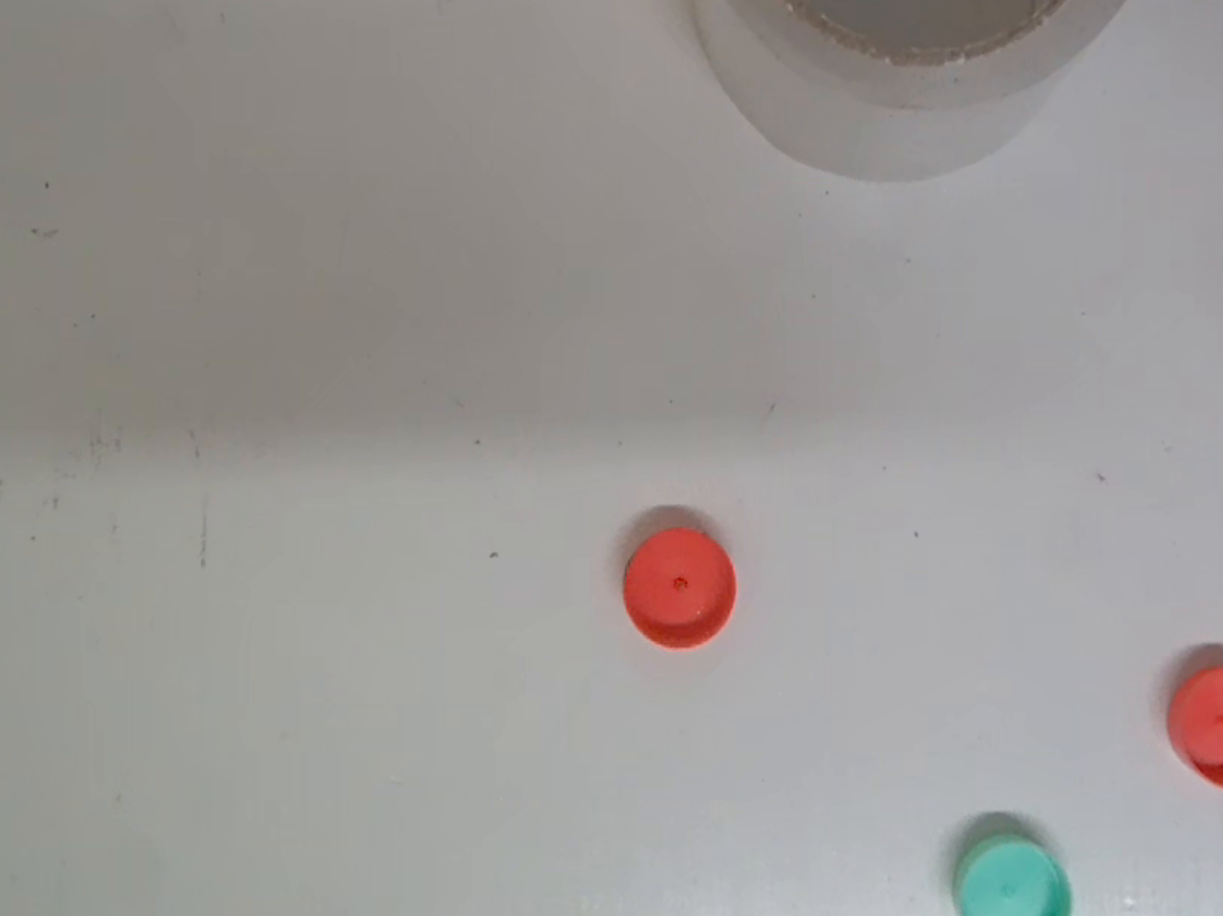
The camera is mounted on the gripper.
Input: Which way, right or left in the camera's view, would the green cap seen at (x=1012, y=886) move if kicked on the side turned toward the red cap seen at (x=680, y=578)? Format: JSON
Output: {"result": "right"}
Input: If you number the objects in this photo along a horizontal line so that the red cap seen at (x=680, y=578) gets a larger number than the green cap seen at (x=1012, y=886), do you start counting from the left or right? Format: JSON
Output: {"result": "right"}
